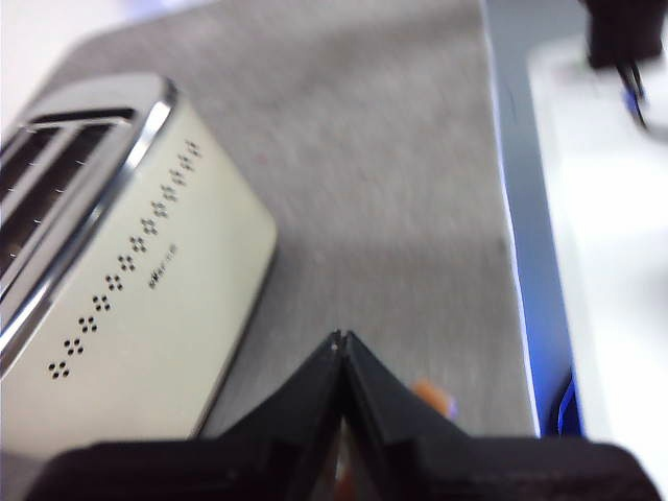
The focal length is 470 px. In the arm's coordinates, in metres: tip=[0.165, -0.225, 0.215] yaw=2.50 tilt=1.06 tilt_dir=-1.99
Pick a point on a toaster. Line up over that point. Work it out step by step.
Toaster: at (138, 240)
Going straight down, the gripper lands at: (473, 495)
Gap right in the image ≈ -0.150 m
Gap up in the image ≈ 0.120 m
Image right, in the arm's axes = (cos(yaw), sin(yaw)) = (cos(2.50), sin(2.50)) = (-0.801, 0.598)
Image up, in the arm's axes = (-sin(yaw), cos(yaw)) = (-0.598, -0.801)
Move = gap right · image right + gap up · image up = -0.150 · (-0.801, 0.598) + 0.120 · (-0.598, -0.801) = (0.048, -0.186) m
New position = tip + move = (0.165, -0.225) + (0.048, -0.186) = (0.213, -0.411) m
Distance to move = √(0.048² + (-0.186)²) = 0.192 m
Lined up before the move (within 0.02 m)? 0.192 ≥ 0.02, so no
